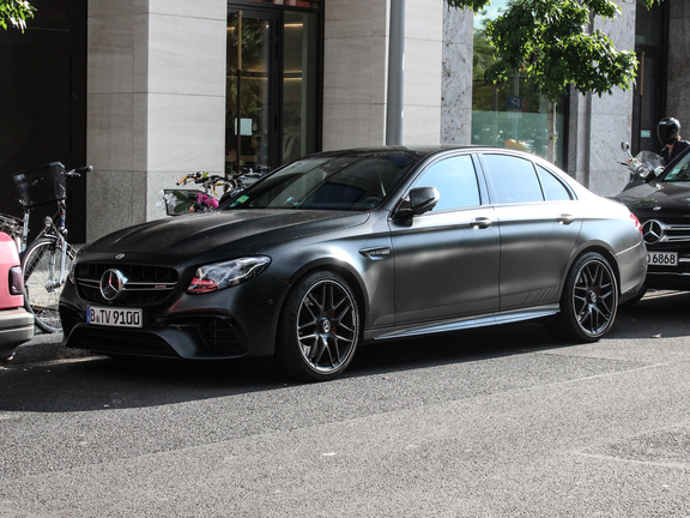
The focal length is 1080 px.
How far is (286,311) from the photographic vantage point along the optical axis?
269 inches

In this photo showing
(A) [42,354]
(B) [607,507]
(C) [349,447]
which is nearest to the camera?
(B) [607,507]

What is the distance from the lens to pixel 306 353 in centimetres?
701

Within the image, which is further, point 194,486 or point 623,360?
point 623,360

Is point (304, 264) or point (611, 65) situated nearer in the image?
point (304, 264)

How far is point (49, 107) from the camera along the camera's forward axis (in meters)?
14.4

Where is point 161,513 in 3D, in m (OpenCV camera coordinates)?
(-0.73, 1.01, 4.32)

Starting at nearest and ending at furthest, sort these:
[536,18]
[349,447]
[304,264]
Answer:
[349,447] < [304,264] < [536,18]

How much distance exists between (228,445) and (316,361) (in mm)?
1678

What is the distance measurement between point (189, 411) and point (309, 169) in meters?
2.67

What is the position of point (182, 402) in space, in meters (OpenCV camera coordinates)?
(-0.98, 0.86, 6.54)

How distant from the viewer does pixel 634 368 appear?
7777 millimetres

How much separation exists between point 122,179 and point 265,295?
317 inches

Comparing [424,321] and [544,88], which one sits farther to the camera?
[544,88]

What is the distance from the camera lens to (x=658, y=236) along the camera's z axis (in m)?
10.7

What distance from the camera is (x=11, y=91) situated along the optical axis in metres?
14.0

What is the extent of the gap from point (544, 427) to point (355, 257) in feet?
6.17

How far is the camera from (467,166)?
828cm

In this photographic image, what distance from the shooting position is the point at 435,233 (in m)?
7.71

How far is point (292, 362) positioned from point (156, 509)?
2.59 meters

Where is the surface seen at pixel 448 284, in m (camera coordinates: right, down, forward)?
(0.74, 0.18, 7.79)

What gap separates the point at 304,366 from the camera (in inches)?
274

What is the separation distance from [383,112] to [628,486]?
12272 millimetres
